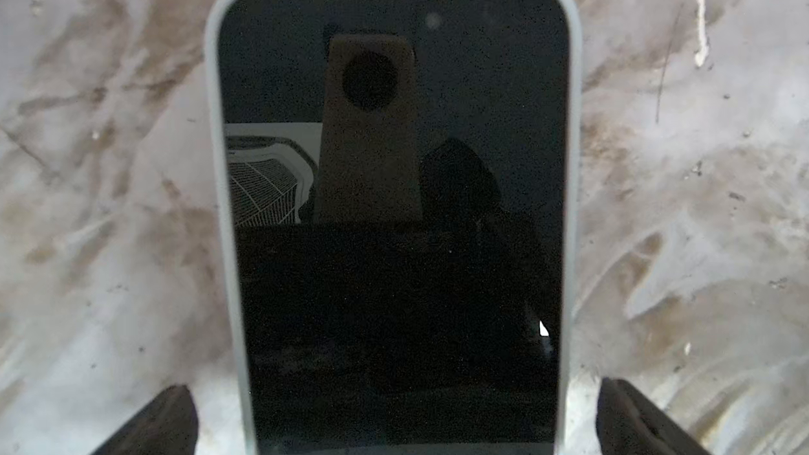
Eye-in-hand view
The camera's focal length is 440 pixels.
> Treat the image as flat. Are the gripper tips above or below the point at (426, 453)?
above
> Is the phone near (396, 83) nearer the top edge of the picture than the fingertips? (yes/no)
yes
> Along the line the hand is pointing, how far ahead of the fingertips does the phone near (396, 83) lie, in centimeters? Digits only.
2.6
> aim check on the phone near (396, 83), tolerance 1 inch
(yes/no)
no
